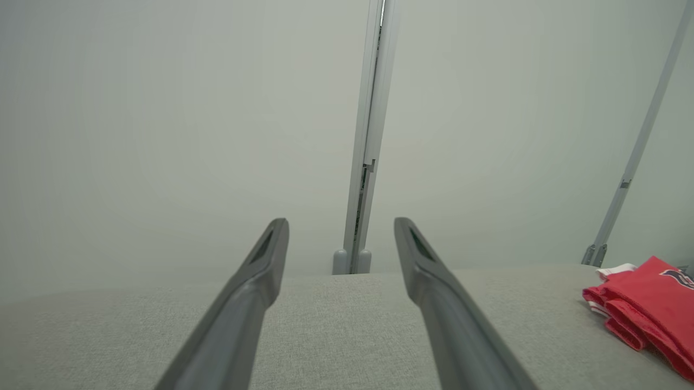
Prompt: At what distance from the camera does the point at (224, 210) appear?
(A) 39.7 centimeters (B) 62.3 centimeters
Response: B

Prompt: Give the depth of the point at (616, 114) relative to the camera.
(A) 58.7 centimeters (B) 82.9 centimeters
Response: B

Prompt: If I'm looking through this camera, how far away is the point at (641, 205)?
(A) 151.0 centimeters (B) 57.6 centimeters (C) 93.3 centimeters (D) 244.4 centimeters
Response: C

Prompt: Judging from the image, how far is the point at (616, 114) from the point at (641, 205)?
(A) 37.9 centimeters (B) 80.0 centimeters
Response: A

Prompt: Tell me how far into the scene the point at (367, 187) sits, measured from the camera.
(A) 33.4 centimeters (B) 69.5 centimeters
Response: B

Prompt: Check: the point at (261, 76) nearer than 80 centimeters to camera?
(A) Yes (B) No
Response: A

